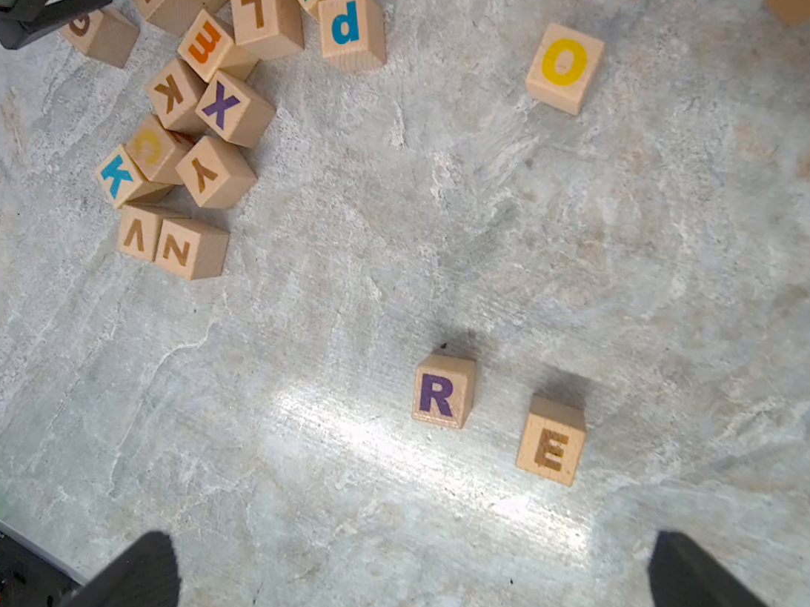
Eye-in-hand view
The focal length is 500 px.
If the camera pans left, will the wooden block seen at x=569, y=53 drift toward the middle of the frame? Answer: no
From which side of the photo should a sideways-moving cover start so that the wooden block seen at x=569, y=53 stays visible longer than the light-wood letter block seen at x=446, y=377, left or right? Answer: left
